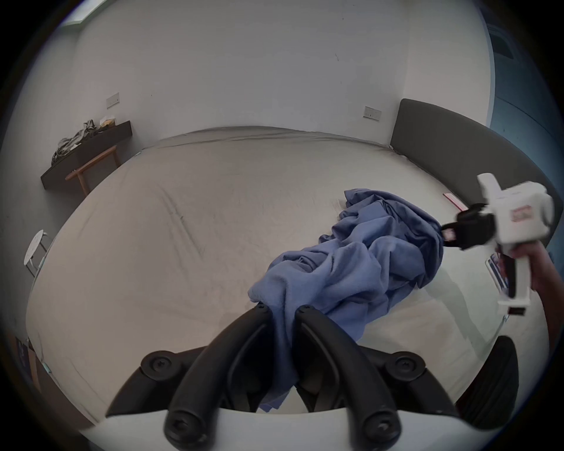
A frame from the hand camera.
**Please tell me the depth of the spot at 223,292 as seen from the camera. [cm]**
Approximately 21.9 cm.

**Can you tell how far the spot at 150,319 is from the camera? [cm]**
It's roughly 16.7 cm from the lens.

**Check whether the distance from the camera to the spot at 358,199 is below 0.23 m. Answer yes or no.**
No.

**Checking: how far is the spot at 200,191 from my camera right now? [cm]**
41.1 cm, roughly.

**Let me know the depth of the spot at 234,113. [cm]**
Somewhere near 99.5 cm.

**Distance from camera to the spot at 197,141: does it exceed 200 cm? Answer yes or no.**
No.

